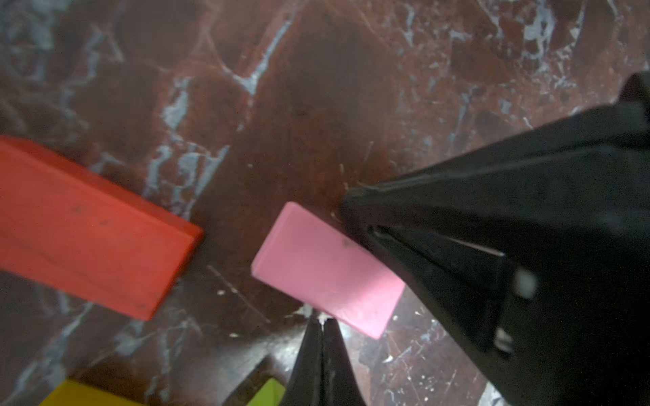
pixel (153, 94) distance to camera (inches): 3.2
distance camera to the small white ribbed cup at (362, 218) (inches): Not found
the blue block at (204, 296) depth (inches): Not found
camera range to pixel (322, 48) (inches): 3.8
